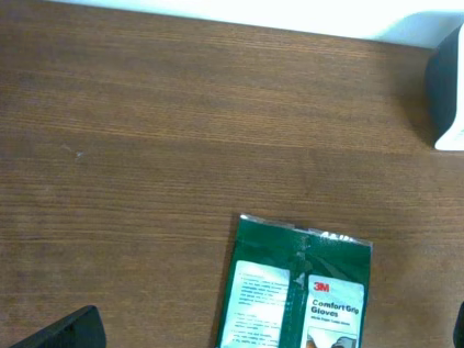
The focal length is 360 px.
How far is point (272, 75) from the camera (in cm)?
40.2
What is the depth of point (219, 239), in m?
0.344
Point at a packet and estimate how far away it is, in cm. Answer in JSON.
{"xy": [294, 306], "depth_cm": 33.7}
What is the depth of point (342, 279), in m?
0.354
